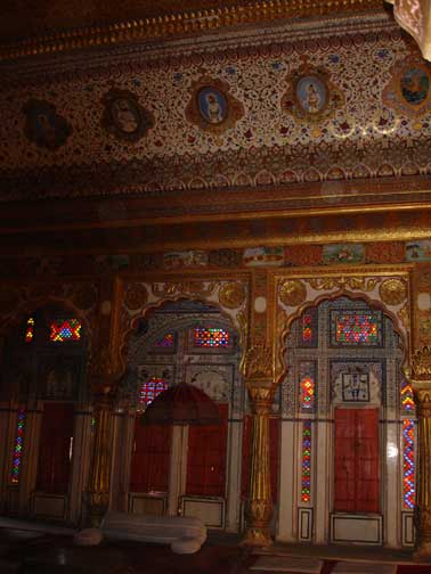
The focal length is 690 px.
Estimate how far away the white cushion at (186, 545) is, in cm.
687.9
